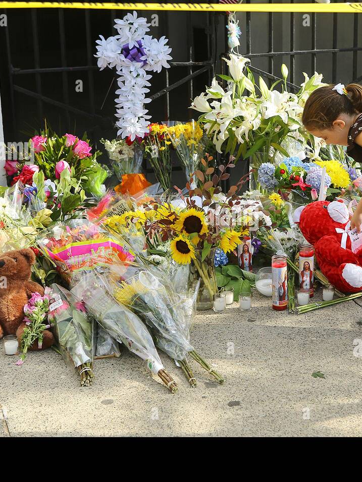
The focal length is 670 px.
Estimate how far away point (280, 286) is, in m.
3.867
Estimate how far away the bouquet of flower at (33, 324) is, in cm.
339.1
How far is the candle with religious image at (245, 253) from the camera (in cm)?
426.2
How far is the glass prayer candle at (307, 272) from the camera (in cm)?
399.2
